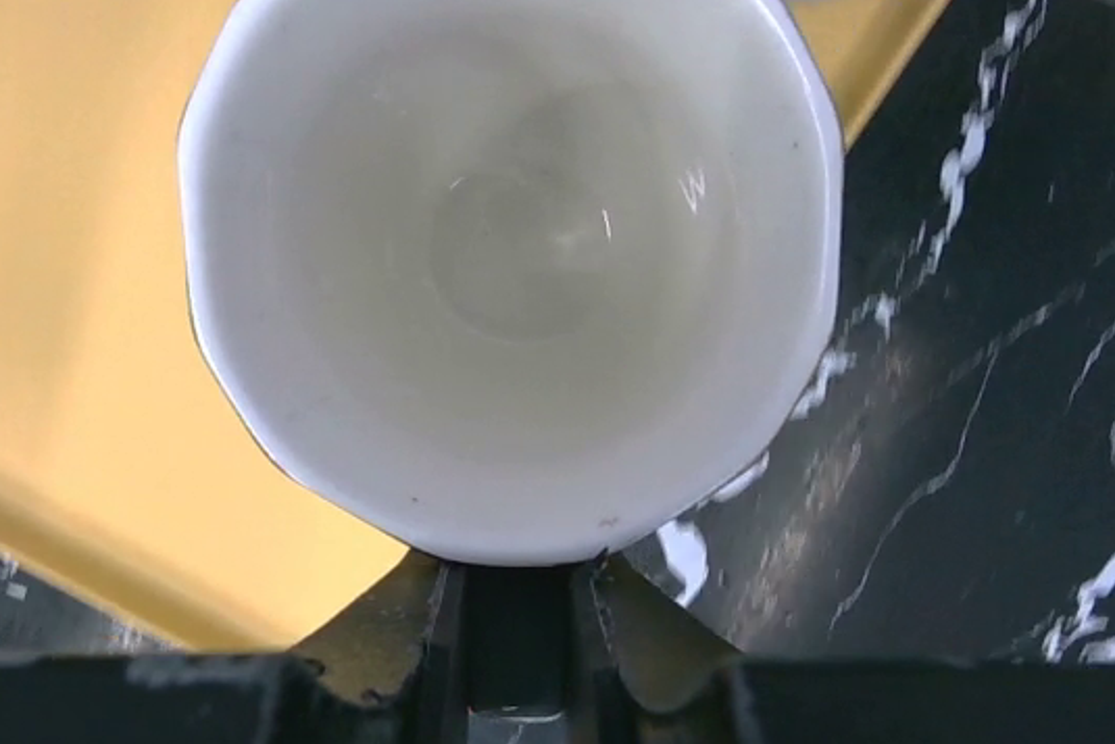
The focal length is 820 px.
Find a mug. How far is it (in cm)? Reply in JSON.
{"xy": [511, 151], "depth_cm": 12.3}
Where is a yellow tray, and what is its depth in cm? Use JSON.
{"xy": [34, 392], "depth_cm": 23.6}
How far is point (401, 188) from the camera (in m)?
0.120
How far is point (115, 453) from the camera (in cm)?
24.0
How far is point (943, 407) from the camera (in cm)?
22.1
